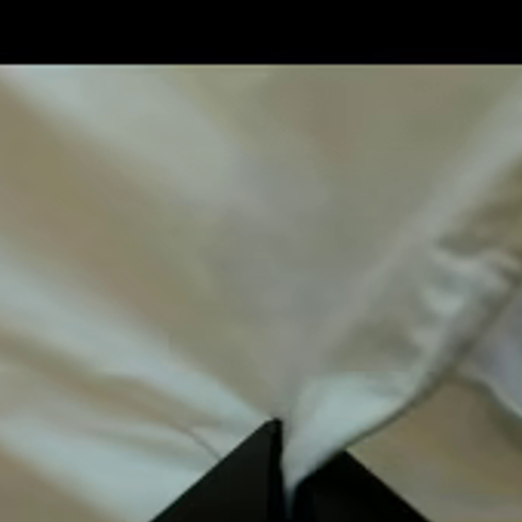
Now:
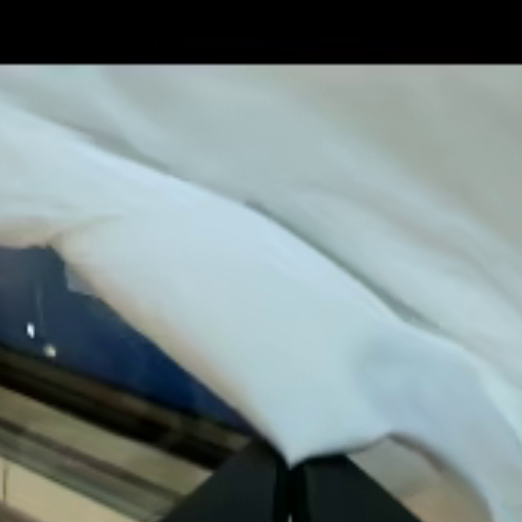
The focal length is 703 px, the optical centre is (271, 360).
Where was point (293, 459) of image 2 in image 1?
moved
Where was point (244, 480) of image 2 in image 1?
on the gripper
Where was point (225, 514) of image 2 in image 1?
on the gripper
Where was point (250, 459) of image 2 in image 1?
on the gripper
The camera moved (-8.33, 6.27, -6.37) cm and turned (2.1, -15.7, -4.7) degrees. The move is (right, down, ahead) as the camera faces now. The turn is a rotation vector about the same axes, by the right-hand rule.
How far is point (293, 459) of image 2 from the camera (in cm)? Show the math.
Match in image 1: it moved, so can't triangulate
Depth ~ 14.7 cm
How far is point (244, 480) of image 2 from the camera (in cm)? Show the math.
Match in image 1: it moves with the camera, so can't triangulate
Depth ~ 13.0 cm
